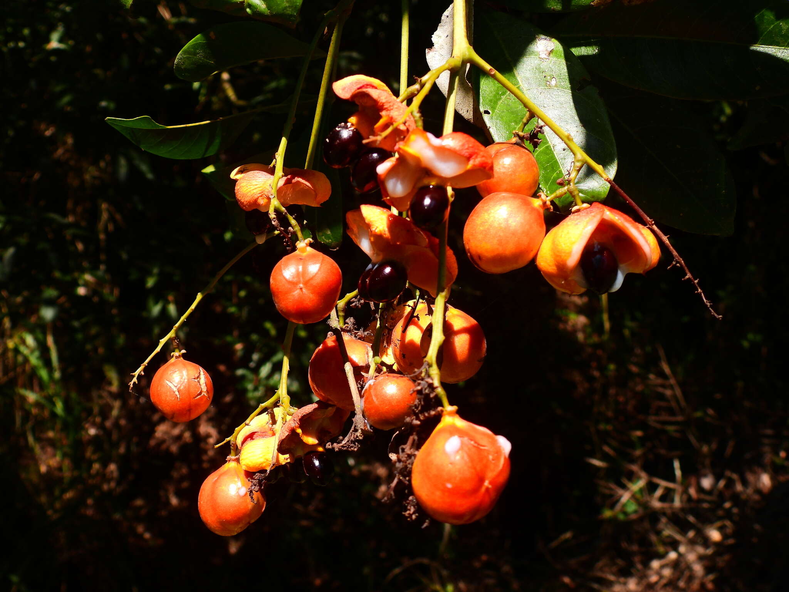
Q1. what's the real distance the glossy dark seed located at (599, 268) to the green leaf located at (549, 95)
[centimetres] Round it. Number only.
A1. 7

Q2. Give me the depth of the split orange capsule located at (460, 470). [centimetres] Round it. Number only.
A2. 16

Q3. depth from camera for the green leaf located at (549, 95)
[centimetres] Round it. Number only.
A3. 22

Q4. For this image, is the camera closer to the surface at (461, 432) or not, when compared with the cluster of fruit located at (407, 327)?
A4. yes

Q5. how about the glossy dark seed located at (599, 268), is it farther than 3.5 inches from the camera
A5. yes

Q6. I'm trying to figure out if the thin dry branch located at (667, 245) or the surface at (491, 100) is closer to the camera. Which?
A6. thin dry branch located at (667, 245)

